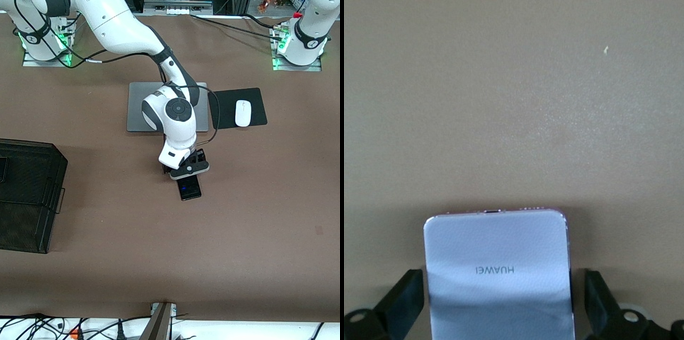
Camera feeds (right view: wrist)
How should I move — left/right, up/down — so the gripper aims at the pale lavender phone at (498,263)? Report lengths in millimeters.
1 to the left and 20 up
